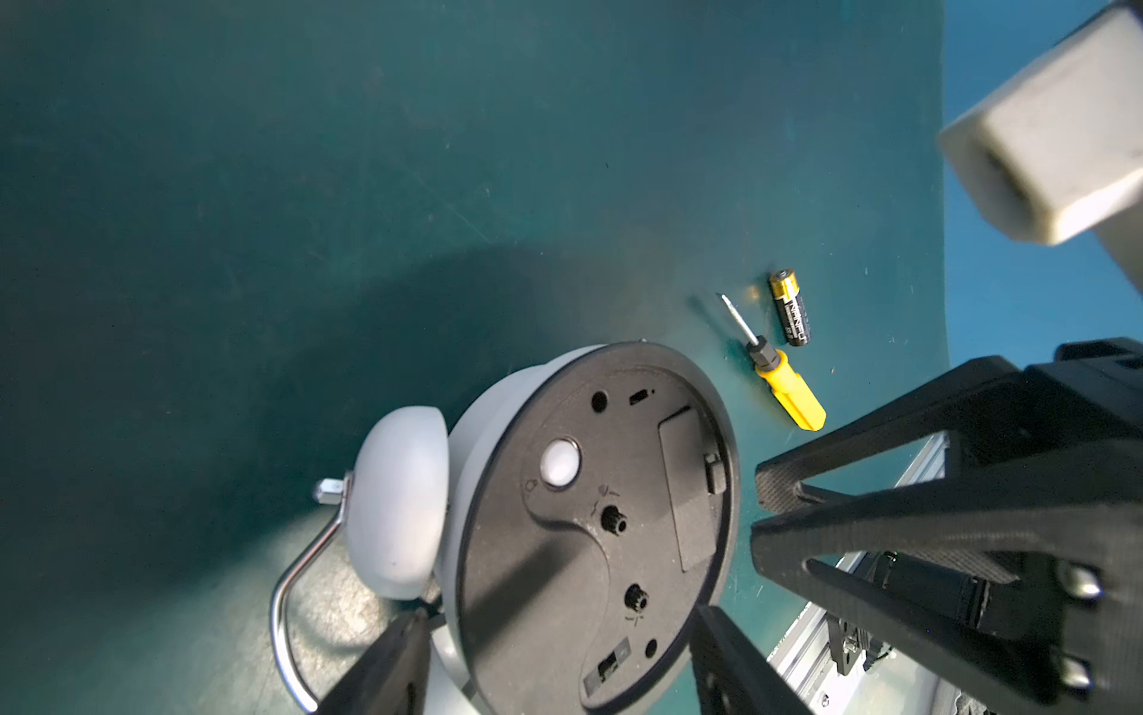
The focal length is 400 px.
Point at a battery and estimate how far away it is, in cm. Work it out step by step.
Location: (783, 281)
Opposite edges: (779, 270), (802, 345)
Size in the image = √((802 − 779)² + (345 − 270)²) = 78 px
Real size ≈ 5.1 cm
Distance = focal length × real size ÷ size in the image = 400 × 5.1 ÷ 78 = 26.2 cm
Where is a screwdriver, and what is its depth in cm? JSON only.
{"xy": [771, 363], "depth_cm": 23.8}
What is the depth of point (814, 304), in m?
0.289
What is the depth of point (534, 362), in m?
0.161
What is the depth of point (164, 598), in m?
0.104
